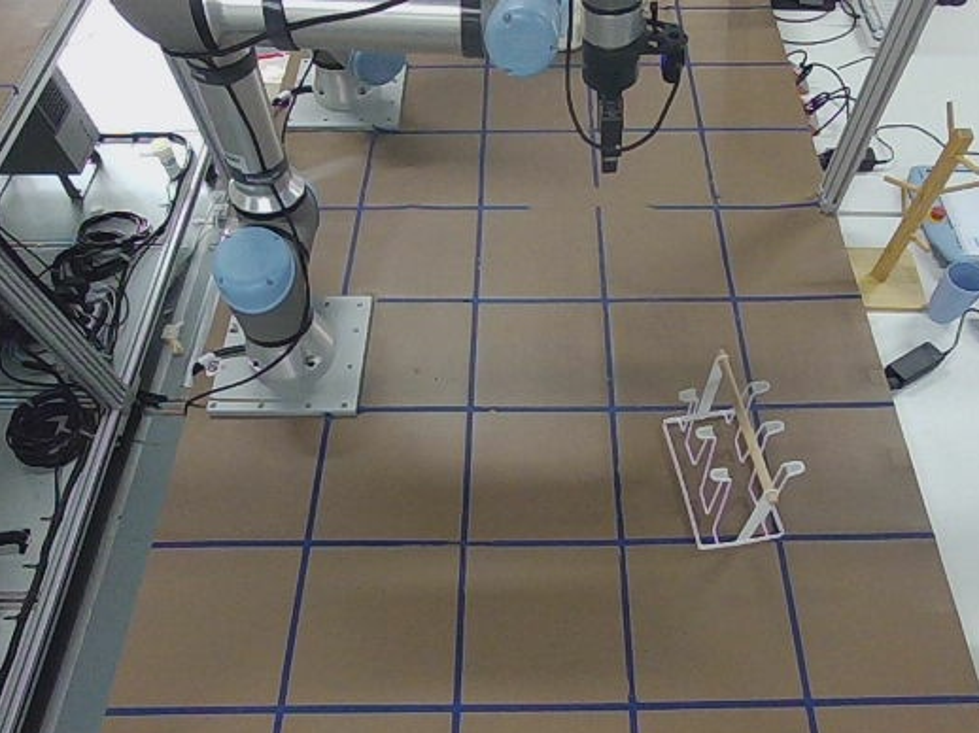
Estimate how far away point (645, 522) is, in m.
1.078
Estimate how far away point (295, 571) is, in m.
1.042
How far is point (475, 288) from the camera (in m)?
1.313
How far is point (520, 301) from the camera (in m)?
1.298
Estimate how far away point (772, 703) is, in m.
0.945
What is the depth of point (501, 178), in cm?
146.2
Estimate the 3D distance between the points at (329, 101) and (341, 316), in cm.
60.5
